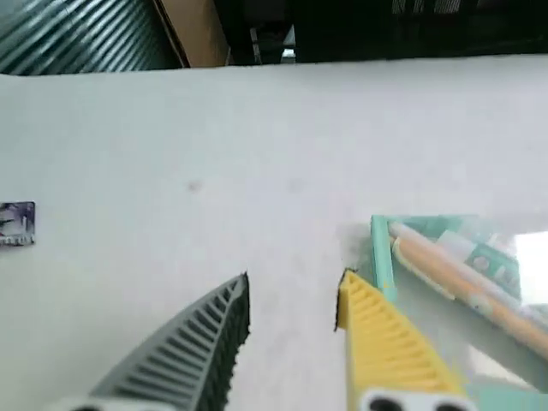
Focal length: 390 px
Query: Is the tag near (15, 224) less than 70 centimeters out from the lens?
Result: yes
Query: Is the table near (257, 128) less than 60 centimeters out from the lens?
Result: yes
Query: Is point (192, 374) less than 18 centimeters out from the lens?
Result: yes
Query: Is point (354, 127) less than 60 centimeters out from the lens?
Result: yes
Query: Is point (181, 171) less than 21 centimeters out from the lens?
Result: no
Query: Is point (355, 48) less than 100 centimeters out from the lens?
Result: yes
